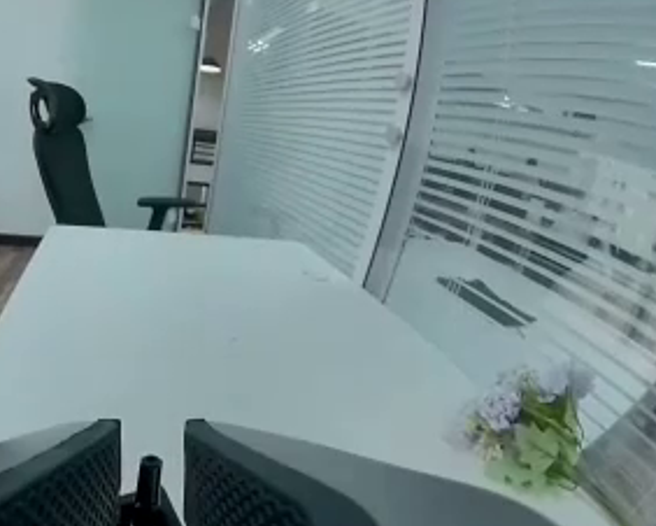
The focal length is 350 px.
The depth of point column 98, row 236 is 2 ft.
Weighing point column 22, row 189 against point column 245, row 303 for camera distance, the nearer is point column 245, row 303.
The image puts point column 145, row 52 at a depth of 6 ft.
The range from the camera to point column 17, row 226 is 6 ft.
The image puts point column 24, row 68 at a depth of 5 ft.
